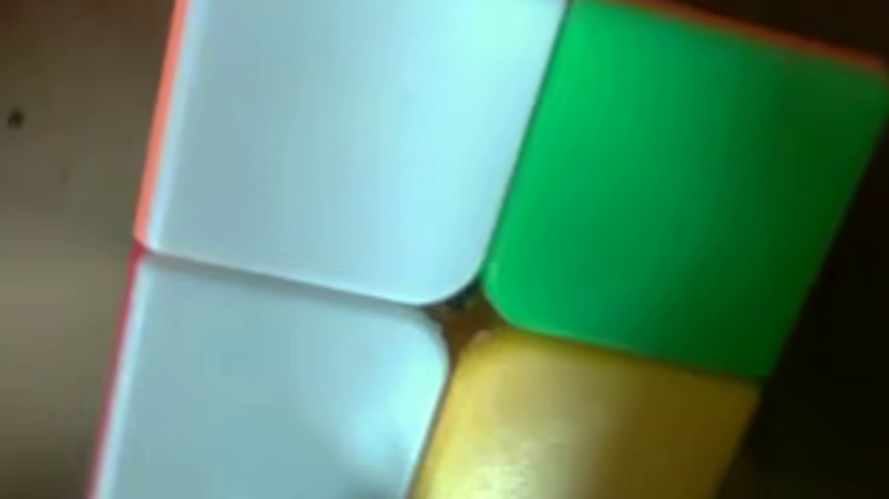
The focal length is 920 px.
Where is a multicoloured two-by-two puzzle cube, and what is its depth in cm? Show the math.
Position in the image: (452, 119)
Edges: (143, 205), (789, 329)
Apparent size = sqrt((789 - 143)**2 + (329 - 205)**2) = 658 px
Actual size ~ 5.4 cm
Distance = focal length * actual size / apparent size = 920 * 5.4 / 658 = 7.6 cm
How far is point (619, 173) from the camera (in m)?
0.07
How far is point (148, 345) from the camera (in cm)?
7.7
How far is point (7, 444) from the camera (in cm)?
12.6
